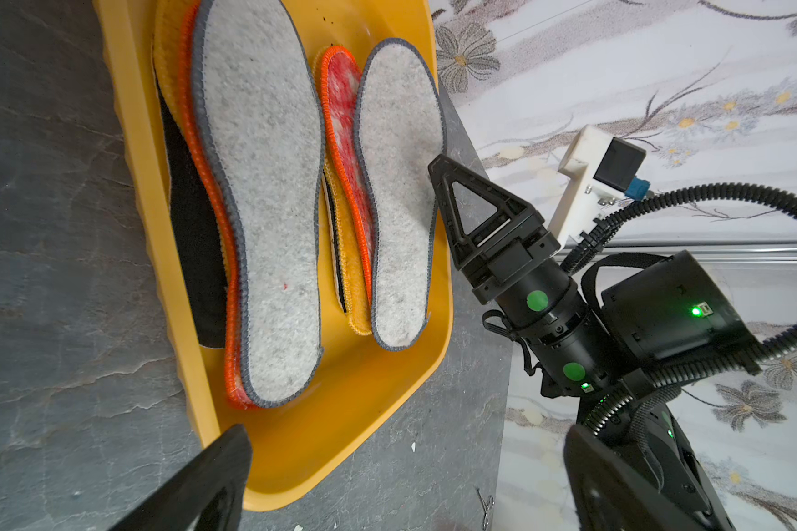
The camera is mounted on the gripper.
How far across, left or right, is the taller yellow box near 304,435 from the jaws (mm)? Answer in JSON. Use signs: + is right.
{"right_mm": -75}
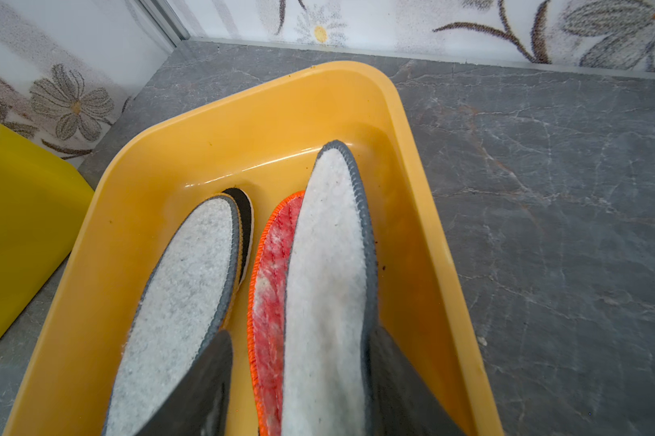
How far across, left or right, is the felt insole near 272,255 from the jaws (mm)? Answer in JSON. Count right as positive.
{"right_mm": -17}
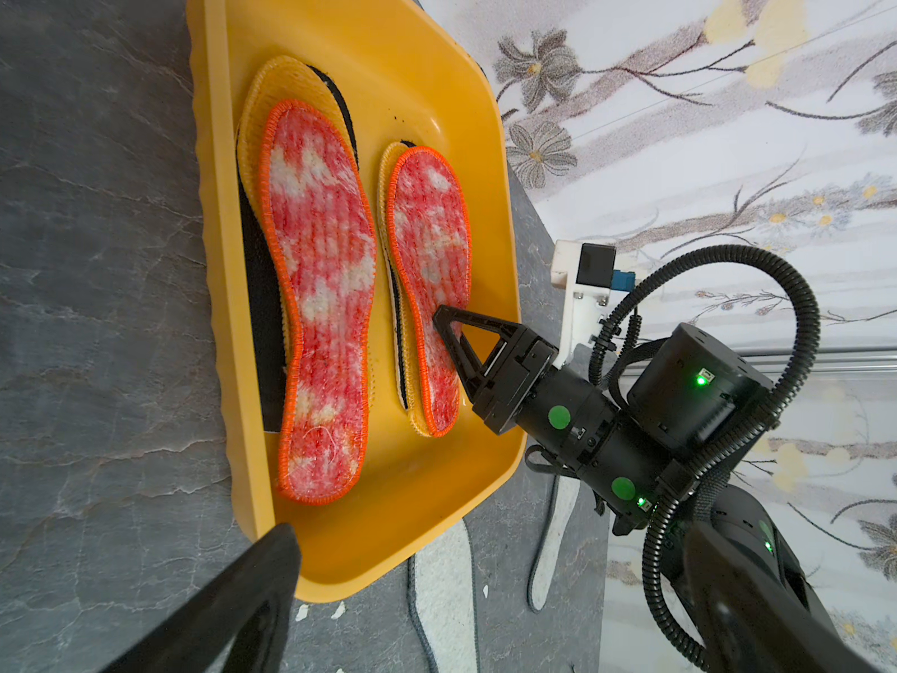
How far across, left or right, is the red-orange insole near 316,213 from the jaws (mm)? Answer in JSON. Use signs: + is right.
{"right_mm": -112}
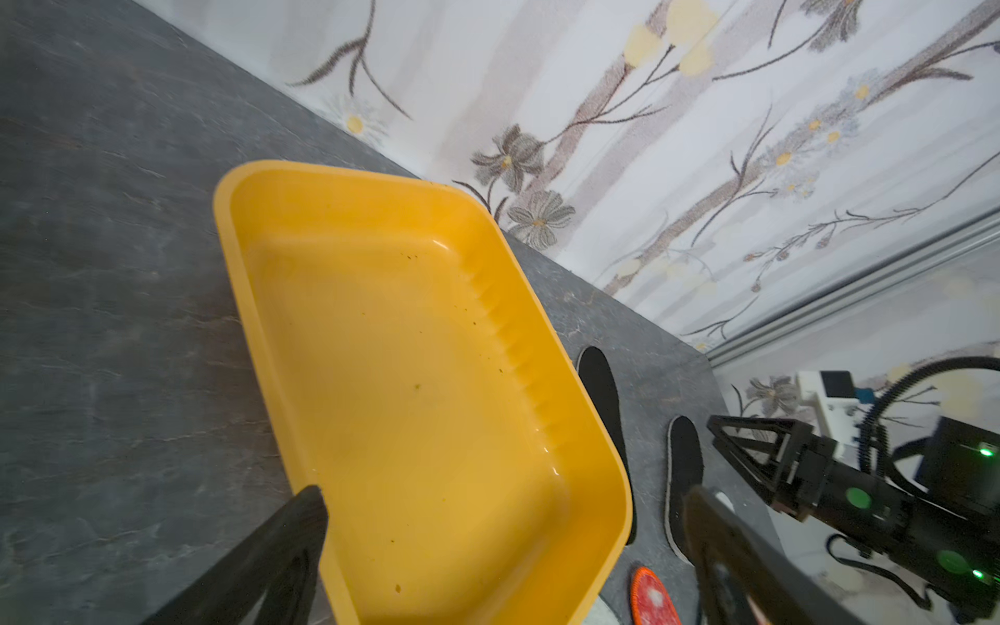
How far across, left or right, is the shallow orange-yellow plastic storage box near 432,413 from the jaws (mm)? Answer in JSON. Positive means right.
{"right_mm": -66}
